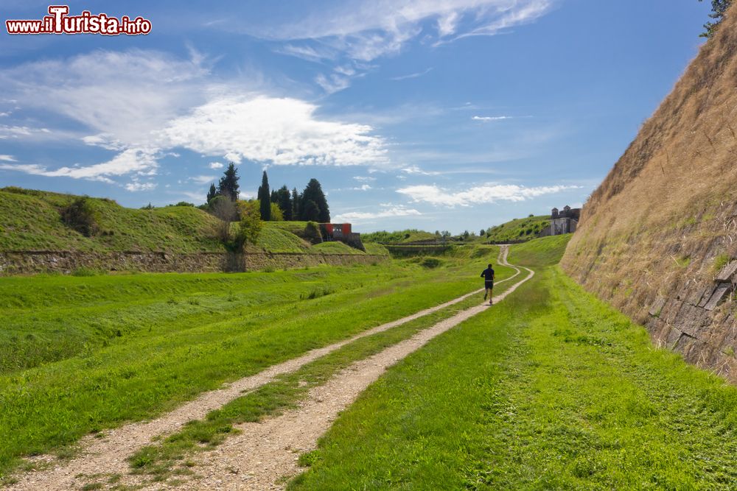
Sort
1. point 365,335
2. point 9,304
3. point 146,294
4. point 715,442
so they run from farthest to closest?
point 146,294, point 9,304, point 365,335, point 715,442

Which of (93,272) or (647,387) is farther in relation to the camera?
(93,272)

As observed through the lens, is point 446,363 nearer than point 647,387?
No

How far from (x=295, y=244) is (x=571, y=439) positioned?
219 ft

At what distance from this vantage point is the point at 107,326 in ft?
69.6

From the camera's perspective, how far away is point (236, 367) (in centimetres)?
1218

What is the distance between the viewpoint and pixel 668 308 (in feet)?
40.0

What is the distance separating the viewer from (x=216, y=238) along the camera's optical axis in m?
53.8

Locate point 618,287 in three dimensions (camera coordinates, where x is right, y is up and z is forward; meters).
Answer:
(10.40, -1.75, 18.00)

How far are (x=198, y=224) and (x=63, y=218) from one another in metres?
17.3

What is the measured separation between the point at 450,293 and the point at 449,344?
1739cm

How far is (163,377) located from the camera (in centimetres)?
1119

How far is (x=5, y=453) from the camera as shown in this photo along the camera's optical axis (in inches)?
270

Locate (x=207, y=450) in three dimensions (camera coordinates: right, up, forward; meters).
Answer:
(-2.67, -3.39, 7.17)

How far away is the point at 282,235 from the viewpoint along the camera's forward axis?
71.7 meters

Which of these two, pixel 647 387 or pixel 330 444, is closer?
pixel 330 444

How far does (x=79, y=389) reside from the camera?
1048cm

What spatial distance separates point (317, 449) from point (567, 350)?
28.7ft

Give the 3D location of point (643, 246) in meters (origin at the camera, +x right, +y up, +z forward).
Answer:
(11.21, -0.03, 17.62)

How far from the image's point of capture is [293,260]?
211ft

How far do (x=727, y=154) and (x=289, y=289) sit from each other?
3060 cm

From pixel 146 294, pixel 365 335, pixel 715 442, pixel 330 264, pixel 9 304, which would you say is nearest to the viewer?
pixel 715 442

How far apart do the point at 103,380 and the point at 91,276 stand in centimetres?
2573
